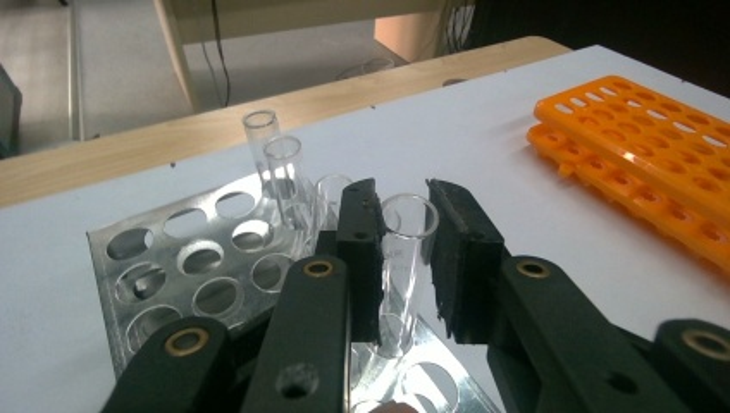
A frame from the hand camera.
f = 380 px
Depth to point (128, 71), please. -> ~75.3 in
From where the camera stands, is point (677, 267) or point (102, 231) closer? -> Point (102, 231)
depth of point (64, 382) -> ~7.3 in
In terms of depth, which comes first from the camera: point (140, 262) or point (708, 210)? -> Point (140, 262)
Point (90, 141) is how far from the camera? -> ~14.2 in
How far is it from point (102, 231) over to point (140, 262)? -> ~1.2 in
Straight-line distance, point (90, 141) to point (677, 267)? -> ~20.0 in
